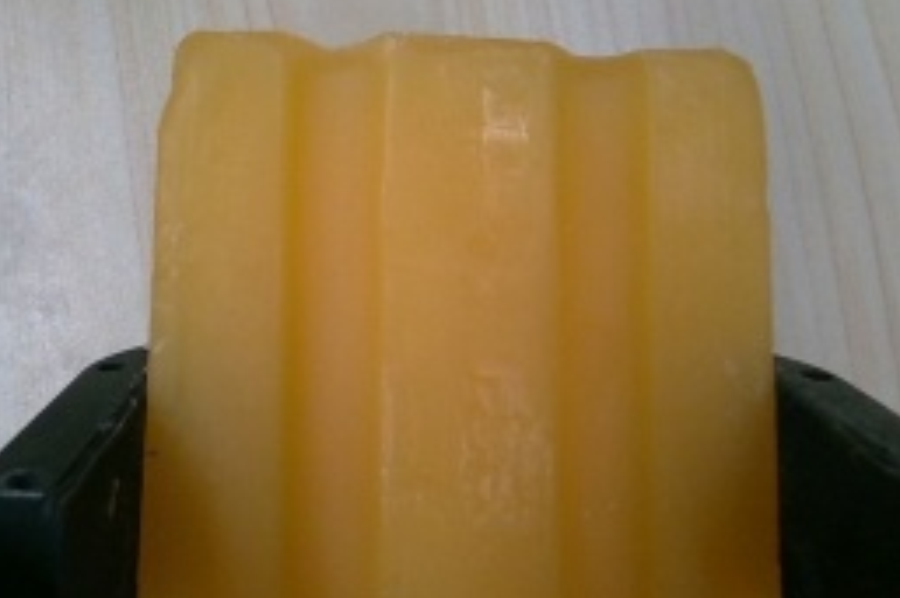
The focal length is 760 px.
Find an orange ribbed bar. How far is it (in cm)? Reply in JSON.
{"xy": [460, 487], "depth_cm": 7.7}
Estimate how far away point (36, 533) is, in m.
0.06
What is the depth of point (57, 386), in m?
0.17
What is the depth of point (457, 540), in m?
0.08
